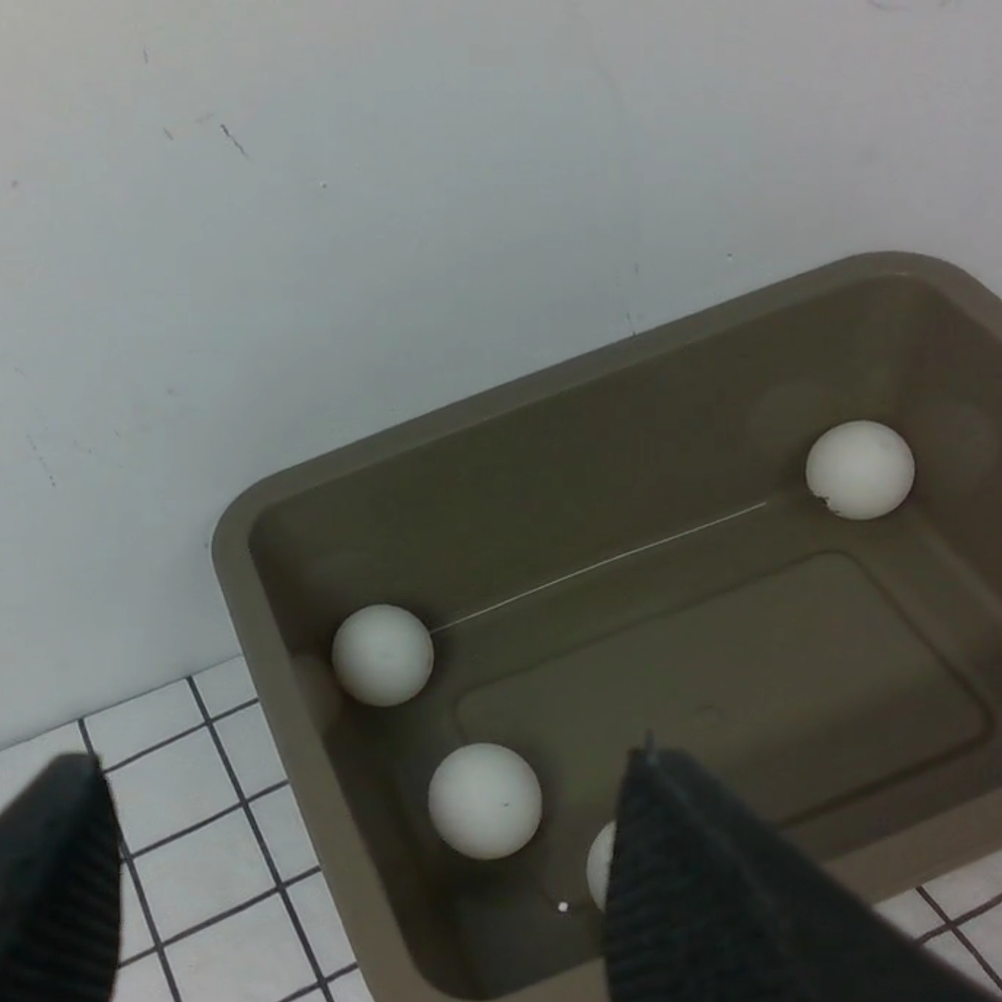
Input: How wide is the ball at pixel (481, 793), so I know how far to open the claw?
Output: Roughly 1.5in.
